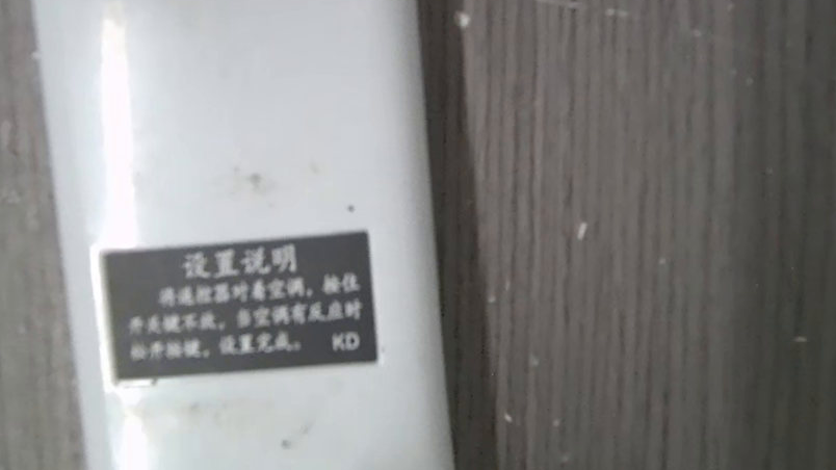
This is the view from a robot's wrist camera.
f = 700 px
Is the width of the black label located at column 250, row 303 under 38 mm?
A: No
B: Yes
B

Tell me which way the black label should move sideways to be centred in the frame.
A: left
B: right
B

